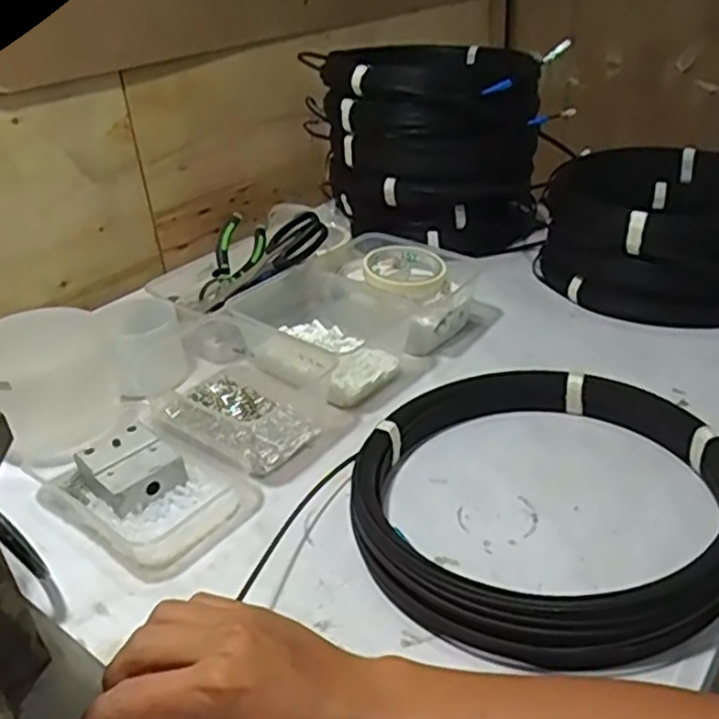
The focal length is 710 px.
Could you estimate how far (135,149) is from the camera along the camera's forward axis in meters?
0.995

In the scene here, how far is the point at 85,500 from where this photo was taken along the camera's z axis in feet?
1.919

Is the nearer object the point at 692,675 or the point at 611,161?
the point at 692,675

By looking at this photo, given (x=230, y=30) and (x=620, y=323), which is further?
(x=230, y=30)

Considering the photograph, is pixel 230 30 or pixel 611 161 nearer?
pixel 611 161

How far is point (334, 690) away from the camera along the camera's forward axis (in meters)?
0.348

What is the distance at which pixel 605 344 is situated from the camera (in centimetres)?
73.9

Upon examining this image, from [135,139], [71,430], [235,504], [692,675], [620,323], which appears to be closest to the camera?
[692,675]

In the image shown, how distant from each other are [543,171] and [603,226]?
0.229 metres

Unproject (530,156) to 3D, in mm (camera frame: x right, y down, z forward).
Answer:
(221, -262, 910)

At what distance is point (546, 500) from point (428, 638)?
15.2 centimetres

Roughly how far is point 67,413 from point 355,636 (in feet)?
1.133

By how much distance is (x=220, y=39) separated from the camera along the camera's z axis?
104.3cm

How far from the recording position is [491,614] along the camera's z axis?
423 mm

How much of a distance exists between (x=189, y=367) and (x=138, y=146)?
0.410 metres

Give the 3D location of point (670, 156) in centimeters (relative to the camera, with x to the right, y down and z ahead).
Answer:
(38.9, -25.4, 88.1)

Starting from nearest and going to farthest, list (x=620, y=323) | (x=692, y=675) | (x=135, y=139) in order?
1. (x=692, y=675)
2. (x=620, y=323)
3. (x=135, y=139)

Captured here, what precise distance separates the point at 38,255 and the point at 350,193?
419 mm

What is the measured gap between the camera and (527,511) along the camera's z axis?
1.762 feet

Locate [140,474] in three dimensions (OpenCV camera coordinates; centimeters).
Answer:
(-17.4, 9.2, 56.2)

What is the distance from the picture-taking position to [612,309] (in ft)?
2.545

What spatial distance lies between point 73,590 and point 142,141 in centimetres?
69.1

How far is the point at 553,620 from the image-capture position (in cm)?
40.6
